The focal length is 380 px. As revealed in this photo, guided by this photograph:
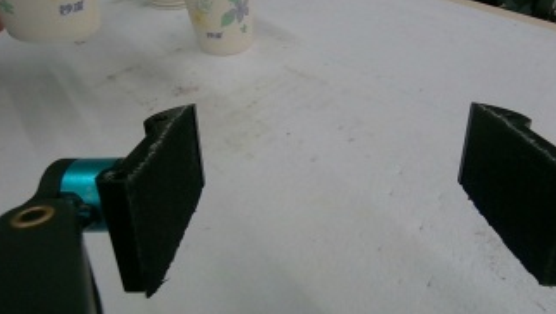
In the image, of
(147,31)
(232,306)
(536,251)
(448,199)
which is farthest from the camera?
(147,31)

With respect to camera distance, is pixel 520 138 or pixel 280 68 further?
pixel 280 68

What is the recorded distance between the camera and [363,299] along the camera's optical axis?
0.569 feet

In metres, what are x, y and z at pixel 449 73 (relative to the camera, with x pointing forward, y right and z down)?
(0.309, 0.147, -0.072)

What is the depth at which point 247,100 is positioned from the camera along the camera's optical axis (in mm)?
297

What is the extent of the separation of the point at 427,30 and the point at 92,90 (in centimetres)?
32.1

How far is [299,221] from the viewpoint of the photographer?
20.9 centimetres

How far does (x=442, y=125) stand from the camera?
0.260 meters

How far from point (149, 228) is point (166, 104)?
23.6 centimetres

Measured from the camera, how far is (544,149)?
78 mm

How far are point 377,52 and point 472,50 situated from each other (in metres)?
0.089

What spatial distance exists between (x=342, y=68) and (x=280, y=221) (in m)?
0.172

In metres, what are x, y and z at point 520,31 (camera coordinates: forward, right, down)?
(0.358, 0.244, -0.126)

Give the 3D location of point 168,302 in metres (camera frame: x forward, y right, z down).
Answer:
(0.180, -0.051, 0.068)

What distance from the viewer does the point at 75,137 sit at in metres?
0.277

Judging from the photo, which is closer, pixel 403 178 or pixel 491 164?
pixel 491 164

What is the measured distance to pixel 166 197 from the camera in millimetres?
89

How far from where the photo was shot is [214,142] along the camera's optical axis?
263 millimetres

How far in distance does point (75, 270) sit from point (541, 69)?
368 mm

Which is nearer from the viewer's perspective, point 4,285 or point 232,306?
point 4,285

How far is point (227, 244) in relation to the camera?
0.660 ft

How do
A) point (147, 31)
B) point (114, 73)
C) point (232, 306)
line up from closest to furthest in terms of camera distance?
point (232, 306) < point (114, 73) < point (147, 31)

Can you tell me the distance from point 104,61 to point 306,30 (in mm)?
199
